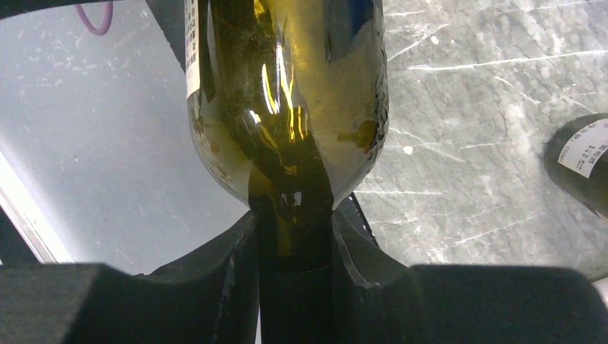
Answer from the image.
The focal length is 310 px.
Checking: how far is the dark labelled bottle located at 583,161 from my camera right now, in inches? About 8.8 inches
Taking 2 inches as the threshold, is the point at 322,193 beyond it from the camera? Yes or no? Yes
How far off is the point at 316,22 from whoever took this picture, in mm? About 86 millimetres
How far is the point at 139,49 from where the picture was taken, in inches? About 14.5 inches
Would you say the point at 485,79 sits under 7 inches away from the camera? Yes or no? No
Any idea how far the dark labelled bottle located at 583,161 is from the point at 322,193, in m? About 0.229 metres
